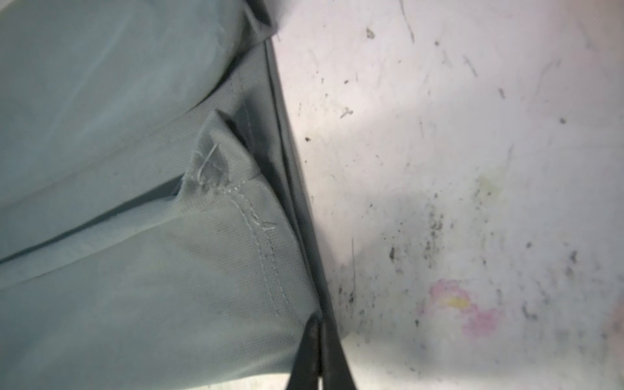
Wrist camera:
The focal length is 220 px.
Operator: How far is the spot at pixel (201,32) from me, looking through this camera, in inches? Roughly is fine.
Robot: approximately 4 inches
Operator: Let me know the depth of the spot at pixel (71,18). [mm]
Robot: approximately 124 millimeters
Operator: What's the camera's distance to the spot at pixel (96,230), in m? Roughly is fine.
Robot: approximately 0.12 meters
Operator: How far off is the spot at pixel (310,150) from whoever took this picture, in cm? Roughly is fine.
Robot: approximately 10 centimeters
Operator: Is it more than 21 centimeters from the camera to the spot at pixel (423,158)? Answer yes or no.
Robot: no
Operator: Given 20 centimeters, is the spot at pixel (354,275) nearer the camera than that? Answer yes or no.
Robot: yes
